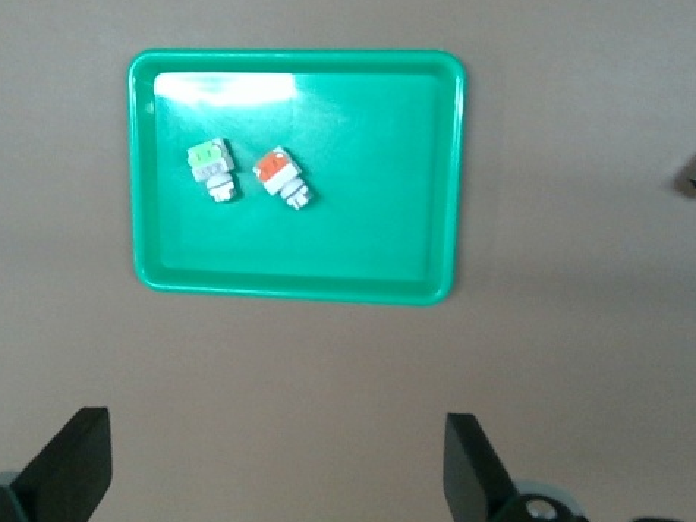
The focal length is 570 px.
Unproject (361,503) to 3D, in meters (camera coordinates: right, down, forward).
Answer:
(0.014, 0.283, 0.680)

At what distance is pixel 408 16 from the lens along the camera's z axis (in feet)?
1.805

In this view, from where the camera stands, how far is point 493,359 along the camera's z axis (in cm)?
63.0

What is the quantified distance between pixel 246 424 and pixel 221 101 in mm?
366

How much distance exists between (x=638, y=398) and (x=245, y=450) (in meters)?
0.439

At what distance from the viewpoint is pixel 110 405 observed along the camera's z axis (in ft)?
2.190

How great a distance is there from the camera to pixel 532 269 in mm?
604

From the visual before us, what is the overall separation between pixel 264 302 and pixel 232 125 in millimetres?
195

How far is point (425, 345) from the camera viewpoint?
2.067 feet

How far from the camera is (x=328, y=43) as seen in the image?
0.560 m

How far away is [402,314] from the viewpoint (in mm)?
623

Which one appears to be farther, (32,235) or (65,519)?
(32,235)

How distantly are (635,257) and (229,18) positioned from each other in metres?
0.480

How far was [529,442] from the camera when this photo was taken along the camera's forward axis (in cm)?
65.0

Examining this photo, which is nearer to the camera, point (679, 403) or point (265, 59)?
point (265, 59)

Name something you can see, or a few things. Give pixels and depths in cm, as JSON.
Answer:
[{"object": "green tray", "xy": [353, 241], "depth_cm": 60.5}]

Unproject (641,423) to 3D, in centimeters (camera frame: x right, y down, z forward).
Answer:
(31.5, 17.4, 63.8)
